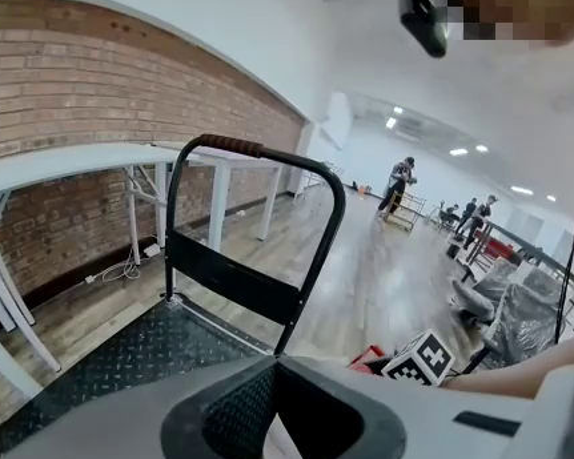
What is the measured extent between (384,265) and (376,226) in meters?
1.64

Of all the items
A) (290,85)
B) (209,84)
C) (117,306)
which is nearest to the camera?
(117,306)

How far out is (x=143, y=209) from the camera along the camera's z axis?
3.754ft

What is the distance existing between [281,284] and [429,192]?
5501 millimetres

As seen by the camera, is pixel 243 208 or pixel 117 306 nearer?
pixel 117 306

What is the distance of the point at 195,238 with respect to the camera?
153.8 cm

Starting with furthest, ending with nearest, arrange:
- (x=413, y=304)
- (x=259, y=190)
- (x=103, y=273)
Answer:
(x=259, y=190)
(x=413, y=304)
(x=103, y=273)

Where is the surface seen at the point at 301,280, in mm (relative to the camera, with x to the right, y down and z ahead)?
(112, 373, 1454)

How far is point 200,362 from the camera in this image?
0.54 m

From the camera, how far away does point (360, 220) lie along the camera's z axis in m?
3.65

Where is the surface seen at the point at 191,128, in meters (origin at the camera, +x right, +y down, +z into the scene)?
(-0.669, -0.748, 1.308)

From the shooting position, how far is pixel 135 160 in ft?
1.65

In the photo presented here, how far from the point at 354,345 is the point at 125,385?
1087mm

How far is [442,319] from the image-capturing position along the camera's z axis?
1.44 meters

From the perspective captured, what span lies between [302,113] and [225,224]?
6.444 ft

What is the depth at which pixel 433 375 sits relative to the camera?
0.640ft

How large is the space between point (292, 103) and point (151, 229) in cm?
212.2

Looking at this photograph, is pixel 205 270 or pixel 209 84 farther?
pixel 209 84

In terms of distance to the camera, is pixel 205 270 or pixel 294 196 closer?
pixel 205 270

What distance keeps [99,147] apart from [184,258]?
26.62 inches

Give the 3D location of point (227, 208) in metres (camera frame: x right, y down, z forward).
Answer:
(-0.643, -0.241, 2.125)

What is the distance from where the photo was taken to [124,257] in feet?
3.58

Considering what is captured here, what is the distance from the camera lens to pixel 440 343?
23.1 cm
